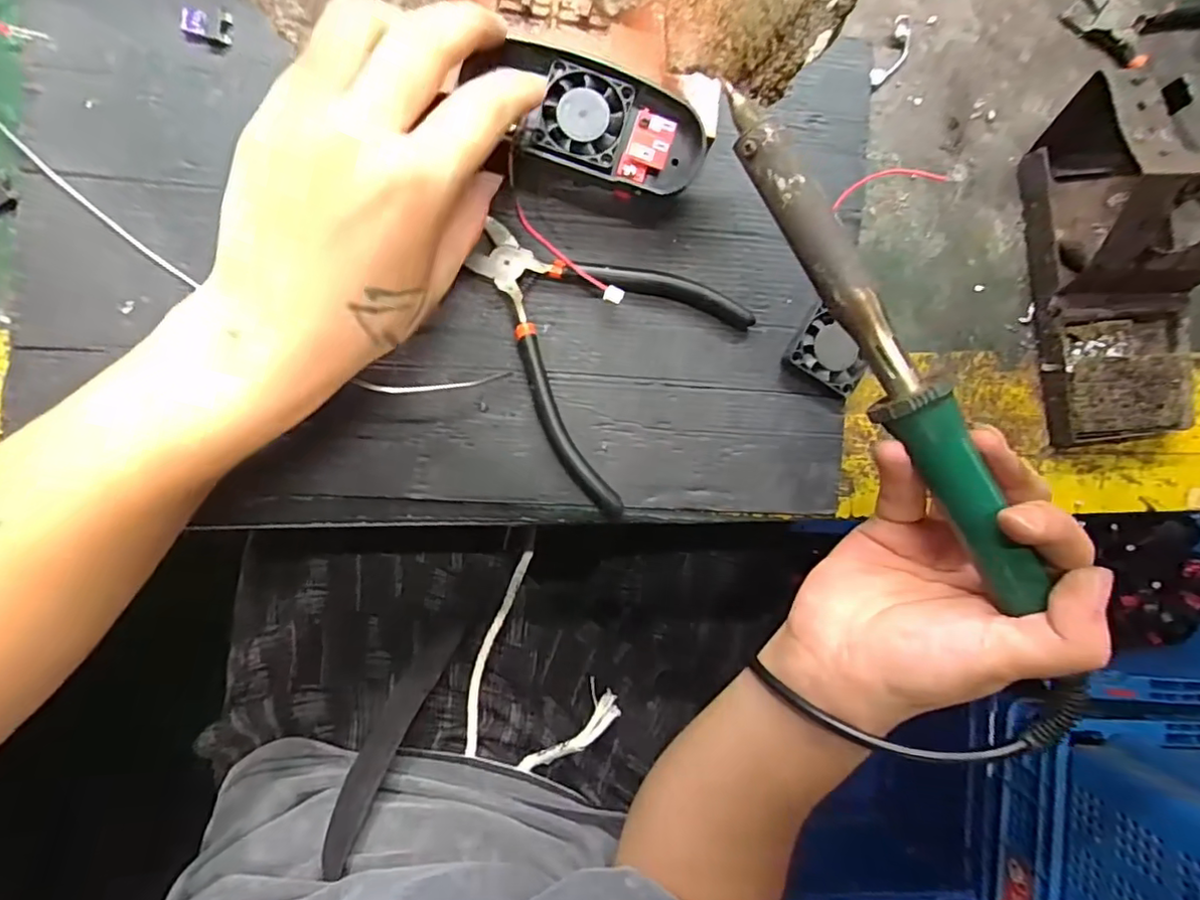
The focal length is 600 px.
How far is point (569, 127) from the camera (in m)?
0.272
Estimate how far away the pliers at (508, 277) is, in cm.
30.5
